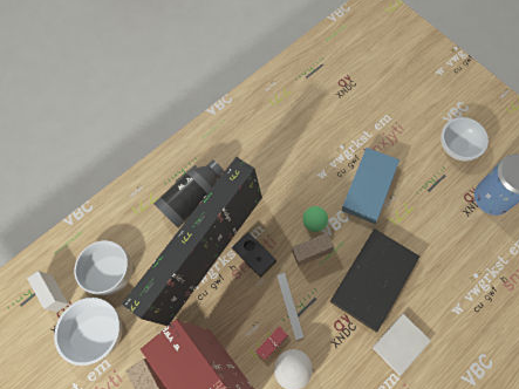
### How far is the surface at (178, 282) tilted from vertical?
approximately 0°

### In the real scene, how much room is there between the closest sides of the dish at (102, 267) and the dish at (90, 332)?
approximately 7 mm

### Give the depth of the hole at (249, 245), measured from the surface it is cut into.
approximately 20 mm

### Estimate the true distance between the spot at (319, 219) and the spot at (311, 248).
approximately 50 mm

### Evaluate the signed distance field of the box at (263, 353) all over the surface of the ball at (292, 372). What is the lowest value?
approximately 15 mm

